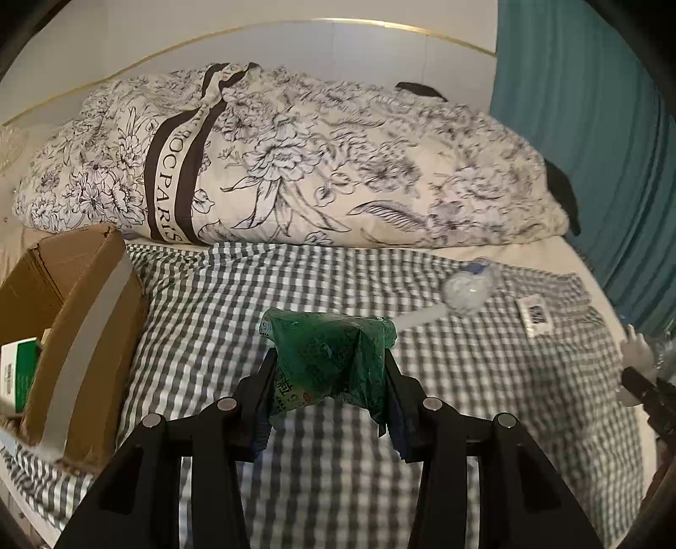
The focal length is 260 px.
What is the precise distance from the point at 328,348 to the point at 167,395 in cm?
24.0

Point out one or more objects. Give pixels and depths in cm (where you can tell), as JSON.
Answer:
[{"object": "clear plastic jar", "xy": [467, 289]}, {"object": "brown cardboard box", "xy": [85, 321]}, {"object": "large floral duvet", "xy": [295, 168], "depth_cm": 38.2}, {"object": "green-and-white carton", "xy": [17, 375]}, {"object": "white stick", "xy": [420, 317], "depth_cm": 32.7}, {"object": "crumpled green packet", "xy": [329, 359], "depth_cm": 10.1}]

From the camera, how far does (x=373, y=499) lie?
0.17 meters

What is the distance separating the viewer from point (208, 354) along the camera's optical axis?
27.8 cm

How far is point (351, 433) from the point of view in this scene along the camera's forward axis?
22.2 cm

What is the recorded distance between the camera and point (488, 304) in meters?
0.35

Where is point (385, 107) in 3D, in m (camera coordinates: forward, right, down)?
(0.471, 0.127, -0.410)

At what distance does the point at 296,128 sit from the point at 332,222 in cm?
19.7

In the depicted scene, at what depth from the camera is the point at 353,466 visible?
197 mm

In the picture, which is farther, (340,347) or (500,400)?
(500,400)

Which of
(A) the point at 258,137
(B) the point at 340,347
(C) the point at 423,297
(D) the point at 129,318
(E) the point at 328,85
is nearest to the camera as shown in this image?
(B) the point at 340,347

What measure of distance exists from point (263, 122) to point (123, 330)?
16.96 inches

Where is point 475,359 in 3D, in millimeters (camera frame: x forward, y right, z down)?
(280, 183, 87)

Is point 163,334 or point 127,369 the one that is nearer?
point 127,369

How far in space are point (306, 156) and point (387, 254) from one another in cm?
20.7

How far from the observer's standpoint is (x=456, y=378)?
262mm

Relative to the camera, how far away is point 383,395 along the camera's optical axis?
0.10m

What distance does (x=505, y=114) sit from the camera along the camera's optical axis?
0.80m
